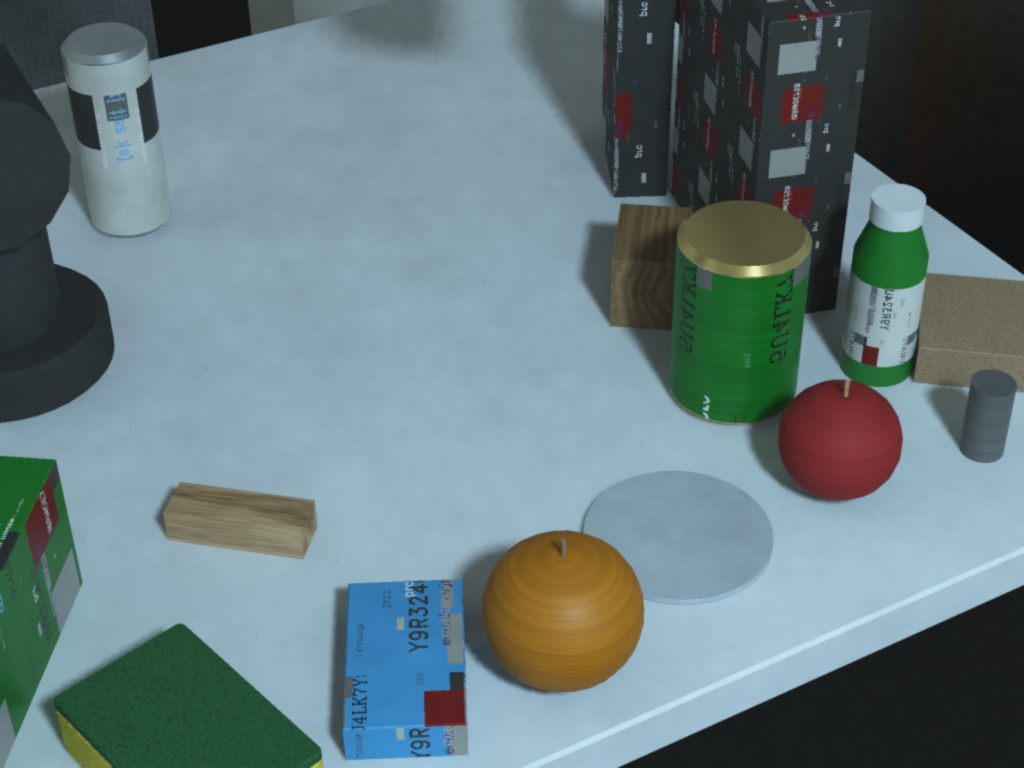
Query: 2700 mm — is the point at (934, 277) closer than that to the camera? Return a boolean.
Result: true
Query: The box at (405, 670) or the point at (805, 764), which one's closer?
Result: box at (405, 670)
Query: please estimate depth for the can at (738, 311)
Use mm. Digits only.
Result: 983
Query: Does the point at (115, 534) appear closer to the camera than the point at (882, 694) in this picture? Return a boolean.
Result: true
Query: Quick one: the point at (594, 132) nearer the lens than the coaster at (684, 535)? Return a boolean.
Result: false
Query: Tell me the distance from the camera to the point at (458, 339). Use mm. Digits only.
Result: 1105
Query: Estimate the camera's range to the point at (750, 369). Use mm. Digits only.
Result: 1007
